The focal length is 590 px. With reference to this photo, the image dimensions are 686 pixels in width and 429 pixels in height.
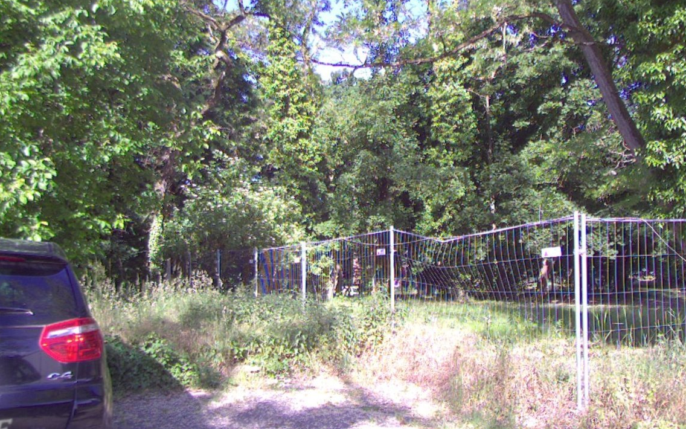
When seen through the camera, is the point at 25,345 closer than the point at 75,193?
Yes

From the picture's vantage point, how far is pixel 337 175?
24.4 meters

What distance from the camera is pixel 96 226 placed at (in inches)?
462

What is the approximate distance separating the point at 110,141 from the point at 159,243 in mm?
12441

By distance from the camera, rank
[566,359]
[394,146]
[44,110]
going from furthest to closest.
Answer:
[394,146] → [44,110] → [566,359]

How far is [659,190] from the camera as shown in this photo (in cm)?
789

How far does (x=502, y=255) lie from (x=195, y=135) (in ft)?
83.8

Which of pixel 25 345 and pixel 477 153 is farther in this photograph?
pixel 477 153

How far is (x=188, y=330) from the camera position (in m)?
7.92

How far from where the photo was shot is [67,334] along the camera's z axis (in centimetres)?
333

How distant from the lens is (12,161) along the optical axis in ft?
32.7

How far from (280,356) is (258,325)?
54 cm

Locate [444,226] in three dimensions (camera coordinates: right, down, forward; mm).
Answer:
(4675, 547, 27666)

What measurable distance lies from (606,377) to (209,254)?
1784 cm

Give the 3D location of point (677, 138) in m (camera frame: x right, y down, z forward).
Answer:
(4.09, -0.88, 7.53)

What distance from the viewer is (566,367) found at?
6752 millimetres

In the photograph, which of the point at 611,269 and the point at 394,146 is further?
the point at 611,269

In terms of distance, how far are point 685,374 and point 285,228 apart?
17092mm

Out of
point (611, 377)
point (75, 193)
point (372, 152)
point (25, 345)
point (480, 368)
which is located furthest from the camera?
point (372, 152)

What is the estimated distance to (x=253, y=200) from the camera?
69.0 ft

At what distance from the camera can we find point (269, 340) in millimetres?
7970

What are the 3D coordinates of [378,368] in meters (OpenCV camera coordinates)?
(0.47, 1.99, 7.90)

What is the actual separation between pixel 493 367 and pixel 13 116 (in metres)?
9.09
